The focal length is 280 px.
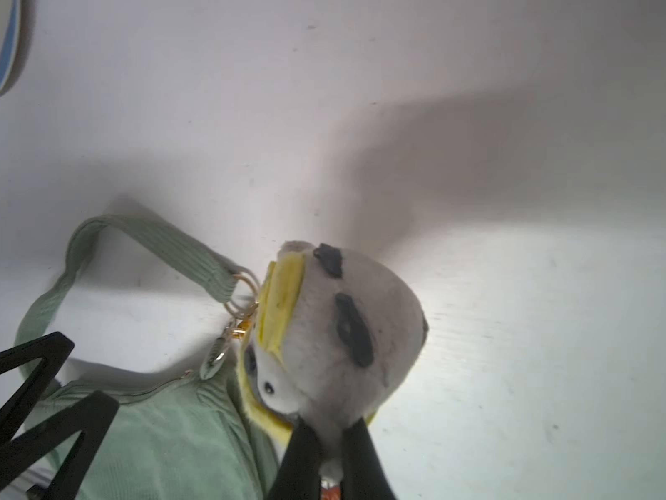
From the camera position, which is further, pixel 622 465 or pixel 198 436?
pixel 198 436

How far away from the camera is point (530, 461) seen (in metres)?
0.158

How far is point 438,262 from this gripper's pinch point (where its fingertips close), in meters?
0.088

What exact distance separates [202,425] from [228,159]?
18.9 cm

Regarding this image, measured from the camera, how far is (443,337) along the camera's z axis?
156 mm

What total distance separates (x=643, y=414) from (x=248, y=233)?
0.221 meters

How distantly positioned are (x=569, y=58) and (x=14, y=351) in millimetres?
296

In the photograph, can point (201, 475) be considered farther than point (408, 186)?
Yes

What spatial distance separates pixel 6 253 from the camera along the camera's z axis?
27.5 centimetres

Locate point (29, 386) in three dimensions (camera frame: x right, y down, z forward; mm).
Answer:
(-172, 72, 156)

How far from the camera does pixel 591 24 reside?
10.9 centimetres

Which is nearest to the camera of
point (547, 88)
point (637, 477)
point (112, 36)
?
point (547, 88)

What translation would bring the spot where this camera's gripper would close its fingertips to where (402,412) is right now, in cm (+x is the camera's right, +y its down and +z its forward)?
(4.4, 4.4, 8.1)

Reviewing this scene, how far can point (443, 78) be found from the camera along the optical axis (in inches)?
5.04

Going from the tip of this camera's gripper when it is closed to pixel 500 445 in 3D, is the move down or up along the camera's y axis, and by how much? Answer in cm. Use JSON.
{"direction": "down", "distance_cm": 5.4}

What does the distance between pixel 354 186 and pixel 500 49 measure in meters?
0.082

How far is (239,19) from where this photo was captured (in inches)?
5.89

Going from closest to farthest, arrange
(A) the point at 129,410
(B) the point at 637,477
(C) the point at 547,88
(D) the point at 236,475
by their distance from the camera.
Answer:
(C) the point at 547,88 < (B) the point at 637,477 < (D) the point at 236,475 < (A) the point at 129,410

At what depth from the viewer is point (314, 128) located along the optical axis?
150 millimetres

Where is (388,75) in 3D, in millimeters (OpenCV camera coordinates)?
(27, -78, 134)

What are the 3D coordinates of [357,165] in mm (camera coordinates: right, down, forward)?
(13, -42, 148)

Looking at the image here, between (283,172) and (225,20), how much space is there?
0.271 ft

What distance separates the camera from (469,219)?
138 millimetres

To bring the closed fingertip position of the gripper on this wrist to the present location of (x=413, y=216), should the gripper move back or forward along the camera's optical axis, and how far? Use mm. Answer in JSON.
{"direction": "forward", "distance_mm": 50}

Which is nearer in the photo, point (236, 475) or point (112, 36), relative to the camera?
point (112, 36)

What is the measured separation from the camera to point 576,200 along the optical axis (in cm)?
12.4

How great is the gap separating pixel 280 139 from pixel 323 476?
0.144m
